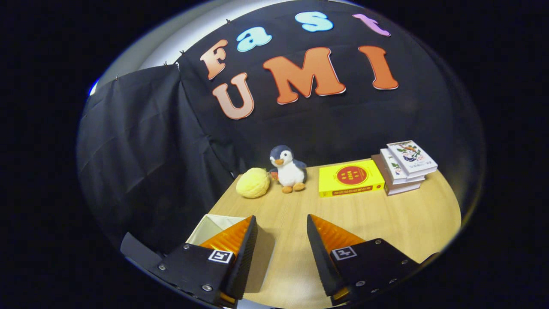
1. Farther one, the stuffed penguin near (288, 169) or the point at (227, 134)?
the point at (227, 134)
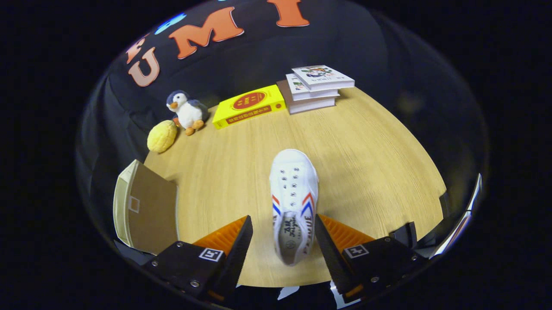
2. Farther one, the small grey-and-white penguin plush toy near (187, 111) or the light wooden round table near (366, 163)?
the small grey-and-white penguin plush toy
